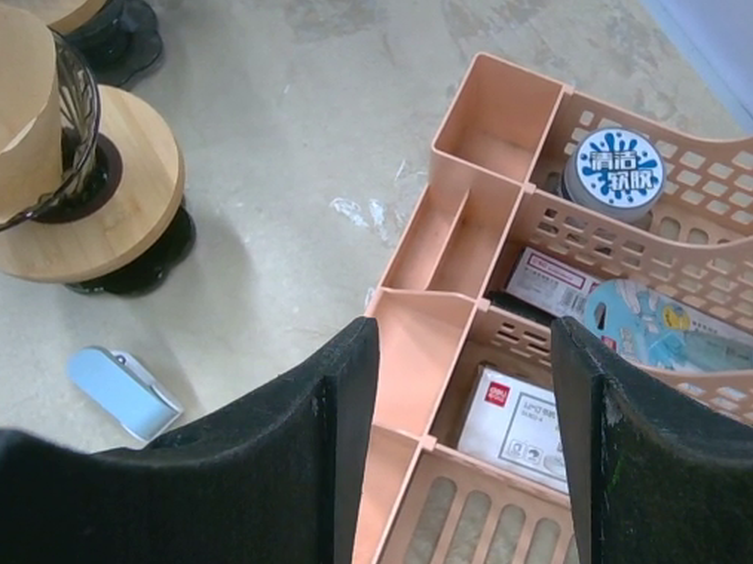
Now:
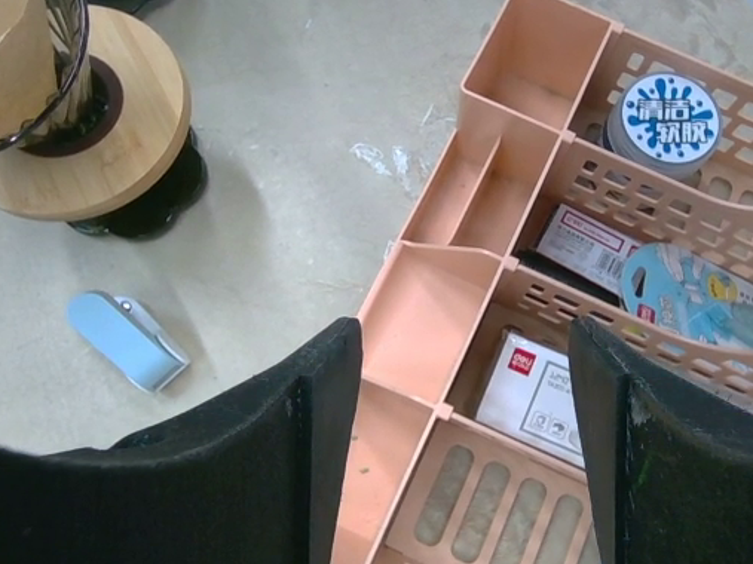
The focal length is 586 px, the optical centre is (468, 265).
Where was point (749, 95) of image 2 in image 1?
[687, 145]
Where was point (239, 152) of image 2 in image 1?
[225, 210]
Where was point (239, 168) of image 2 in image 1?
[226, 225]
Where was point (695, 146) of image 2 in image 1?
[643, 191]
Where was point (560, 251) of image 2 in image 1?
[528, 291]
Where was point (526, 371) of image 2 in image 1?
[501, 403]
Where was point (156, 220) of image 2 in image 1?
[148, 277]
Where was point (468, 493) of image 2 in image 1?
[453, 522]
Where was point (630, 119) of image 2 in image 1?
[584, 170]
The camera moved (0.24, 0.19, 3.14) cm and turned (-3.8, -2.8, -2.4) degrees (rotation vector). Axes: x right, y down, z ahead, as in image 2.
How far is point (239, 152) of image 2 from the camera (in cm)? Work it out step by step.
Match in image 1: (225, 210)
Lens distortion: small
Corrected for the turn = (225, 210) rotated by (3.8, 2.8, 2.4) degrees = (259, 162)
Shift in x = 259 - 239 = 20 px
Pixels from centre = 259 - 468 = -209 px
Depth = (focal length · move right - pixels from centre · move ahead) / shift = (586 · 0.24 - (-209) · 3.14) / 20 = (140.64 - (-656.26)) / 20 = 796.9 / 20 = 39.8 cm
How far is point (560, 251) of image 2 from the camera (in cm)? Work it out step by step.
Match in image 1: (528, 291)
Lens distortion: small
Corrected for the turn = (528, 291) rotated by (3.8, 2.8, 2.4) degrees = (557, 255)
Shift in y = 255 - 251 = 4 px, too small to triangulate
Estimated depth ≈ 37.3 cm
